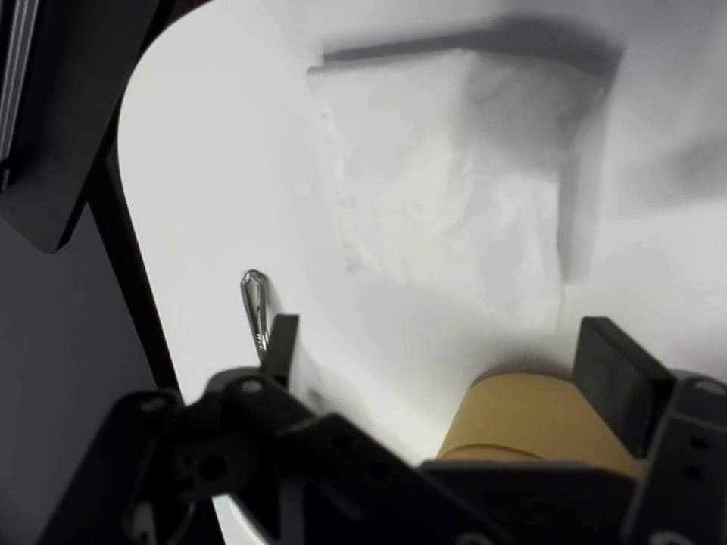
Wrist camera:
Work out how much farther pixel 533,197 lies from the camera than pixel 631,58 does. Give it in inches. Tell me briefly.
Roughly 1.7 inches.
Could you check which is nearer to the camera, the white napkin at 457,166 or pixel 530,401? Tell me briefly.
The white napkin at 457,166.
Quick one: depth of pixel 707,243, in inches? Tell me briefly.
It's about 8.0 inches away.
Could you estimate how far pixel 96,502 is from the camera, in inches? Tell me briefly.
Approximately 3.1 inches.
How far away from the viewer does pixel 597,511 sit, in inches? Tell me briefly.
Around 3.4 inches.
